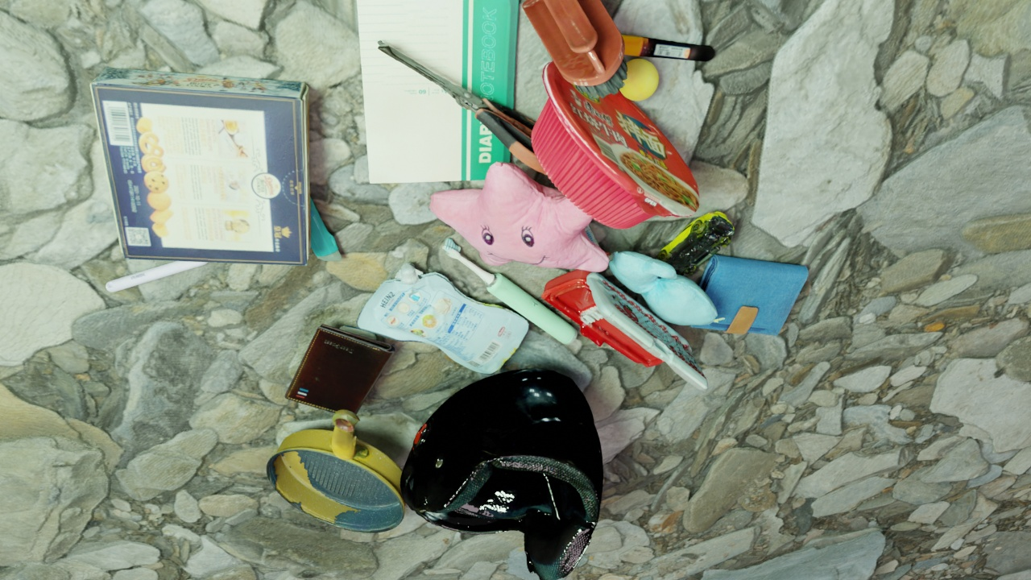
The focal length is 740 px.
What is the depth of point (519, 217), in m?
0.739
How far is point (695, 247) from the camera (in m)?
0.864
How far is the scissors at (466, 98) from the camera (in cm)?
69.6
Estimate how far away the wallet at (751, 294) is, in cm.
94.5
